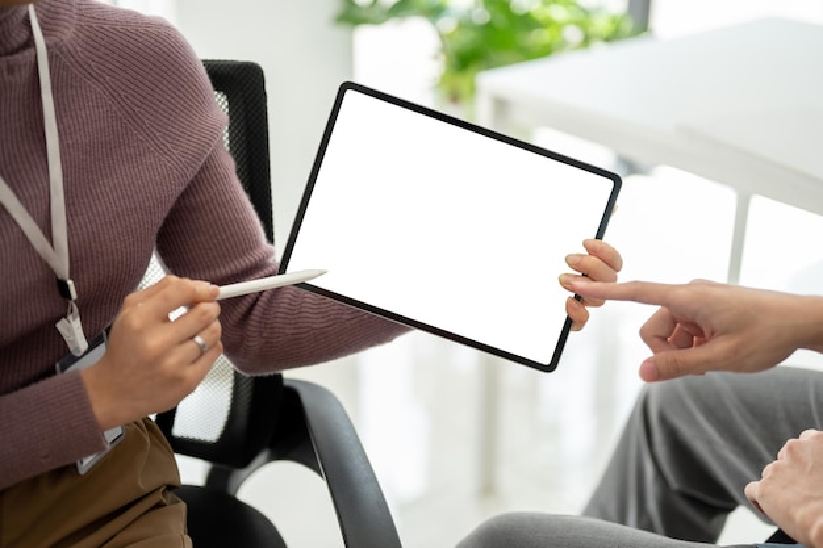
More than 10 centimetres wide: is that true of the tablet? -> yes
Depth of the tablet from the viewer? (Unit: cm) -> around 135 centimetres
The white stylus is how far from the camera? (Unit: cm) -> around 122 centimetres
